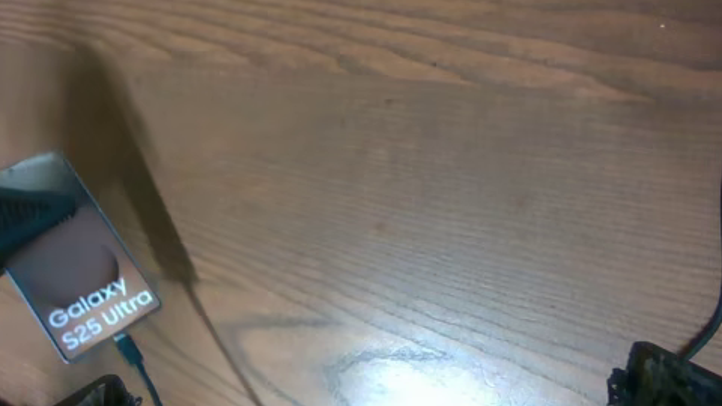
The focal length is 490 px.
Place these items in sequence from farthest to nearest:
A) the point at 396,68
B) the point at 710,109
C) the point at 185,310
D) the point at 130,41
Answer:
the point at 130,41
the point at 185,310
the point at 396,68
the point at 710,109

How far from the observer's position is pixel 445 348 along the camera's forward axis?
32.1 cm

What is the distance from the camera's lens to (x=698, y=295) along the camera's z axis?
26.6cm

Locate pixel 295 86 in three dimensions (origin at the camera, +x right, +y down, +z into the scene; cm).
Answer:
(-5.0, -9.0, 38.0)

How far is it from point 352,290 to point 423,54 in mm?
173

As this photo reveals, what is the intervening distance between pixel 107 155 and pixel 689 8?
0.47m

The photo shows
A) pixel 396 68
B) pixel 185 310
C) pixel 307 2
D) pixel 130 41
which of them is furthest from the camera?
pixel 130 41

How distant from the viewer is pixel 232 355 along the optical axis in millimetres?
391

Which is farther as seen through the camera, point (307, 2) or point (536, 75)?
point (307, 2)

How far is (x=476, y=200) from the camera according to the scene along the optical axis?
1.048ft

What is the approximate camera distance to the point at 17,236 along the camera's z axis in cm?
34.8

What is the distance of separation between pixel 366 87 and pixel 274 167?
9.5cm

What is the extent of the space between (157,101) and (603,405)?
41.8cm

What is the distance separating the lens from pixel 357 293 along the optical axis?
35.0 centimetres

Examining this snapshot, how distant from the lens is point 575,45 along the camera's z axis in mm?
301

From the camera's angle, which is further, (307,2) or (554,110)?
(307,2)

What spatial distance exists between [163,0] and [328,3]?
17.1 cm

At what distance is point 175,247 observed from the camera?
1.381 ft

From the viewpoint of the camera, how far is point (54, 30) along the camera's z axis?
0.50m

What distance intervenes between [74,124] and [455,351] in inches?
16.56

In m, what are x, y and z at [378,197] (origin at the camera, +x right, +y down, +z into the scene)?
(0.012, -0.003, 0.347)

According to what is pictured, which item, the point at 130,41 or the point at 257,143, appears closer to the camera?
the point at 257,143

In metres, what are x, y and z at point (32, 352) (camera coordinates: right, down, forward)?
(-0.340, 0.155, 0.494)
